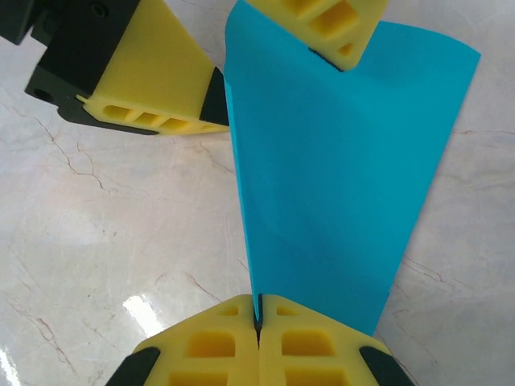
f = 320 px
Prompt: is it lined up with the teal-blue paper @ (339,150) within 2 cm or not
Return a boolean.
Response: false

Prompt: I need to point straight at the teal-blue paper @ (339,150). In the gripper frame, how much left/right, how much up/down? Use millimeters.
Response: You'd move 32 mm right and 33 mm up.

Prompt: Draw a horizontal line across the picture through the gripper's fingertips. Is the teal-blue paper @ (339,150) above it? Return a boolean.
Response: True.

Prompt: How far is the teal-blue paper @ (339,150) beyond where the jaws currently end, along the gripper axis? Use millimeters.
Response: Roughly 52 mm ahead of the tips.

